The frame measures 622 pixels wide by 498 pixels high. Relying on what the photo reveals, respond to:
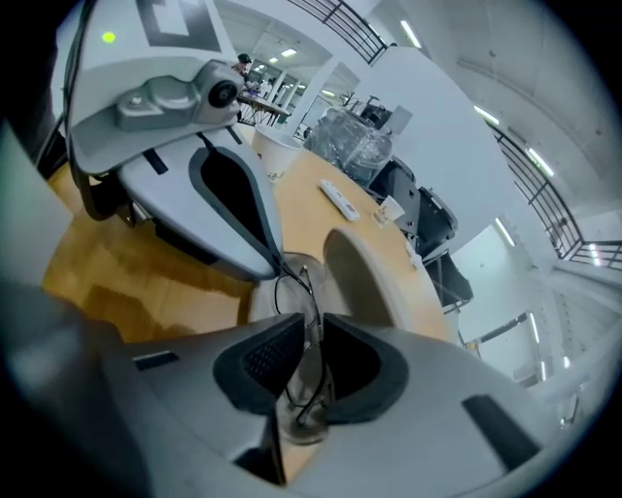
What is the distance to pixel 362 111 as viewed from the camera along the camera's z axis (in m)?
1.026

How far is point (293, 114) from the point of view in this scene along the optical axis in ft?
10.446

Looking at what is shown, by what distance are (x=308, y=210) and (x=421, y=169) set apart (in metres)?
2.319

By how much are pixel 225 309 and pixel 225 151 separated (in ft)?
0.391

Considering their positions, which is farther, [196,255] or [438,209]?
[438,209]

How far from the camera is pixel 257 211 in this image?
9.3cm

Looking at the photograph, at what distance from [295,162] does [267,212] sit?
0.369 metres

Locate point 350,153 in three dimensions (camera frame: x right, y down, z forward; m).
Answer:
(0.298, -0.709, 1.029)

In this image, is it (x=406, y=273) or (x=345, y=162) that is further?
(x=345, y=162)

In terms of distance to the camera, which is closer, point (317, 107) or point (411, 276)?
point (411, 276)

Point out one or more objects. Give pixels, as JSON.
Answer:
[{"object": "glasses", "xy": [312, 293]}]

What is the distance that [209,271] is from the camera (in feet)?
0.378

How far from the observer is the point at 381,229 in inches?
17.69

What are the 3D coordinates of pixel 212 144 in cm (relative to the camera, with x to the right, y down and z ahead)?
(-6.1, -6.0, 6.9)

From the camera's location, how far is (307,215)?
260 mm

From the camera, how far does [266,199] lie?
10.3 cm

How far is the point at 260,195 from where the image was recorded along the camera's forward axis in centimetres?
9.9

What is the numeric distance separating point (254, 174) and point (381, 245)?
0.356 metres
